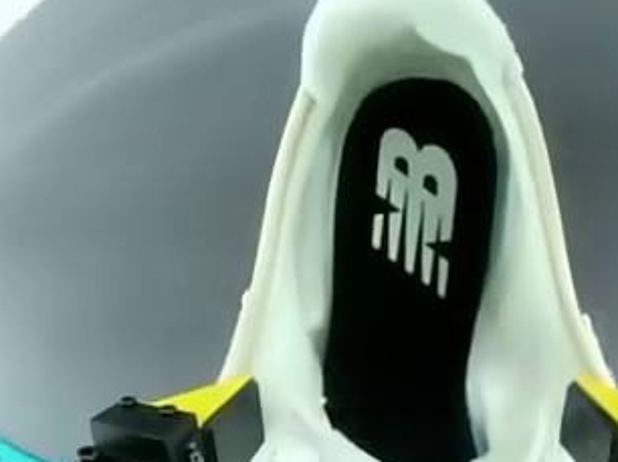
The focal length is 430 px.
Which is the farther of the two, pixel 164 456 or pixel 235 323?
pixel 235 323

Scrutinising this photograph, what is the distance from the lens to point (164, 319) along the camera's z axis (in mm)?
241

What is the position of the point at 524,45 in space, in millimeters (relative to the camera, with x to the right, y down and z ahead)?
(95, -88, 166)

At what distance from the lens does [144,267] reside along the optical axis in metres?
0.243

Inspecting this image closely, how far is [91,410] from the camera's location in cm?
27.9

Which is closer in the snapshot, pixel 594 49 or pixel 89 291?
pixel 594 49

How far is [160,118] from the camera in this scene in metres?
0.231

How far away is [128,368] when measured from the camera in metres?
0.257

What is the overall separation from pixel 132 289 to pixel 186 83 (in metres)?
0.124

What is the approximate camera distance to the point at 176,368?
0.242 metres

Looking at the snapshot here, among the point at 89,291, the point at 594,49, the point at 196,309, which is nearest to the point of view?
the point at 594,49

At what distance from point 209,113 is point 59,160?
13.5cm

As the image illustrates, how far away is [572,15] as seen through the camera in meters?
0.156

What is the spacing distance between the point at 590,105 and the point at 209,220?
199 millimetres

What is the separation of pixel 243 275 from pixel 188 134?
0.268 feet

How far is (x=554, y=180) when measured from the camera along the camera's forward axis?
167mm

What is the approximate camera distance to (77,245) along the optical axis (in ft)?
0.862

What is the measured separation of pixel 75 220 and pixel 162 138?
9.4 cm

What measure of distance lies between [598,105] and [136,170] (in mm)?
250

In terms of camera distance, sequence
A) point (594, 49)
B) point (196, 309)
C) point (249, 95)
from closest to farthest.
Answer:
point (594, 49) → point (249, 95) → point (196, 309)

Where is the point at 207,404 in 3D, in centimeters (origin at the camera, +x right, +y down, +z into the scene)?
(-2.8, 4.3, 9.9)

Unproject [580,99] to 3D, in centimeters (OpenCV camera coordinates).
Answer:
(12.1, -6.2, 15.9)

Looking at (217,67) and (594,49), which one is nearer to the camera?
(594,49)
